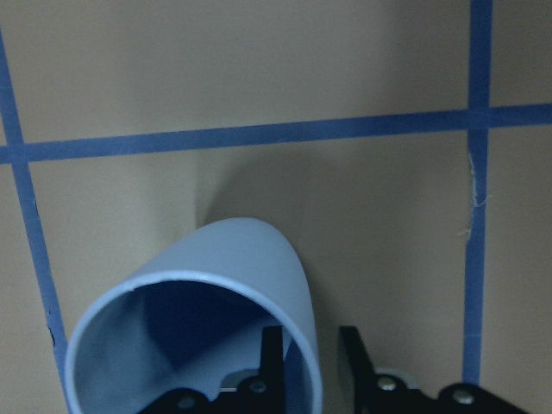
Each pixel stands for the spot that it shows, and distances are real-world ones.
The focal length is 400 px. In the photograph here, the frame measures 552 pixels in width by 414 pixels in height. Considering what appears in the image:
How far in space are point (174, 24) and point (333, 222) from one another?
0.133 meters

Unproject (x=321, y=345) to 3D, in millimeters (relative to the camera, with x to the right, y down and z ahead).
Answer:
(25, 83, 238)

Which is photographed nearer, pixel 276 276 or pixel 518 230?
pixel 276 276

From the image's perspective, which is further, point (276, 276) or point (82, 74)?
point (82, 74)

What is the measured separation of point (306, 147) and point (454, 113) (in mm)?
76

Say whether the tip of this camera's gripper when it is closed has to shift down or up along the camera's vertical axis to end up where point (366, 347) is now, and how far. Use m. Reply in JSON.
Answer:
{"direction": "down", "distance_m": 0.025}

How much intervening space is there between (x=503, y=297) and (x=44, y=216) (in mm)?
265

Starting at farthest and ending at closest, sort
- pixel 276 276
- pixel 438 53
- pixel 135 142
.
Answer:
pixel 135 142 → pixel 438 53 → pixel 276 276

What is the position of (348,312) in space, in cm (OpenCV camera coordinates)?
(4.0, 6.2, 23.2)

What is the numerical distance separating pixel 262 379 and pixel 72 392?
0.067 m

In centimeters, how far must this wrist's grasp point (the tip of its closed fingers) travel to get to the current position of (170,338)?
6.7

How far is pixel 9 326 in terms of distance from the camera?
0.253m

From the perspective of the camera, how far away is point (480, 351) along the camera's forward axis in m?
0.229

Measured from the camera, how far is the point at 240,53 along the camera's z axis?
205 millimetres

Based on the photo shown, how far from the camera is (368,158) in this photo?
0.689ft

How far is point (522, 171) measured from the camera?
0.673ft

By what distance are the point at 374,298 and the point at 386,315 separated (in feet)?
0.041

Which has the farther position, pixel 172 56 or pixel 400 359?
pixel 400 359

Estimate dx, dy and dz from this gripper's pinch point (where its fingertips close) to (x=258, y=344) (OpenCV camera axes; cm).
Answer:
(-2.3, 1.1, 4.1)

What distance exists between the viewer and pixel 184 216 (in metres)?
0.223

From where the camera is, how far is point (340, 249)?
22.3 cm

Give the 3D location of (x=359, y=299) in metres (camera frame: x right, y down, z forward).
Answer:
(0.046, 0.054, 0.229)

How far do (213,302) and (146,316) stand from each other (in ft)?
0.151

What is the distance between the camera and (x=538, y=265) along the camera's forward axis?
0.216 m

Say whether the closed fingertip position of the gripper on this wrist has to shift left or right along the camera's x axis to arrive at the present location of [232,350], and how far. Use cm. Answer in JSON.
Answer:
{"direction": "left", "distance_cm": 3.5}

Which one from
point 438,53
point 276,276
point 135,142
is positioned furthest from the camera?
point 135,142

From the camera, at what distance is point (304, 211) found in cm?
21.9
